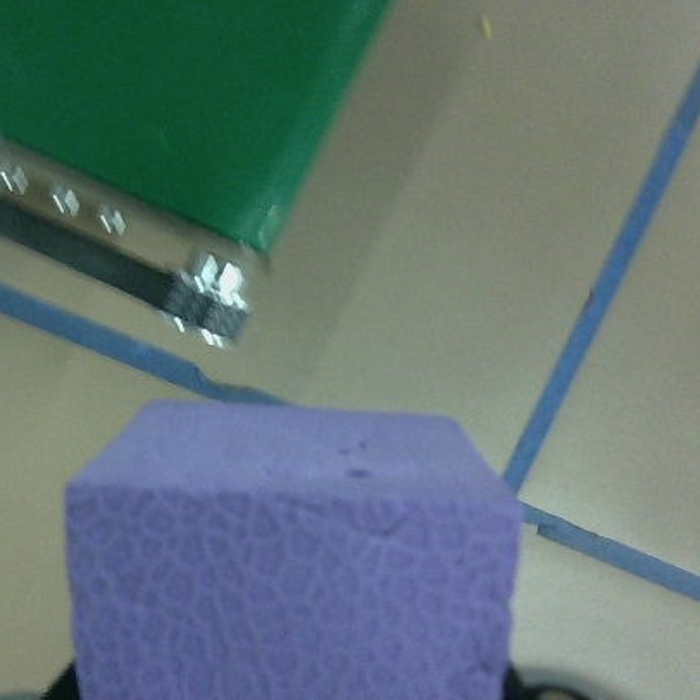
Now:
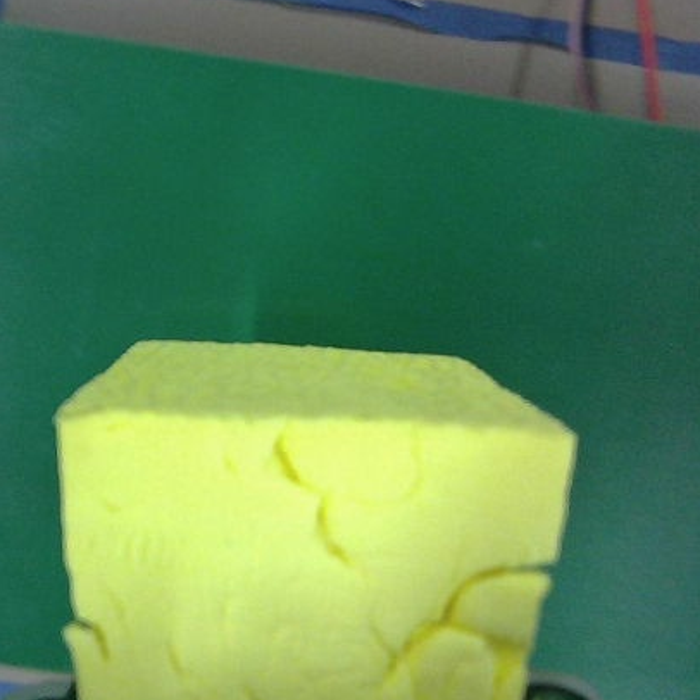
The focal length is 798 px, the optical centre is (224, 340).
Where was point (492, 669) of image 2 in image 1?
moved
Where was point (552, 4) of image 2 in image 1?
out of view
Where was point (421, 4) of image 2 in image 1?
out of view
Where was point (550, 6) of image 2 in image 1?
out of view
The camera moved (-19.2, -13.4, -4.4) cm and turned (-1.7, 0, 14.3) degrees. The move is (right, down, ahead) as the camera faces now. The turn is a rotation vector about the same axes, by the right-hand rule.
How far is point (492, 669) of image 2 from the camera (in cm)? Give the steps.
In image 1: it moved, so can't triangulate
Depth ≈ 9.9 cm
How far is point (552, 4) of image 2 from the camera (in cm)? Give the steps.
In image 1: out of view, so can't triangulate
Depth ≈ 26.4 cm
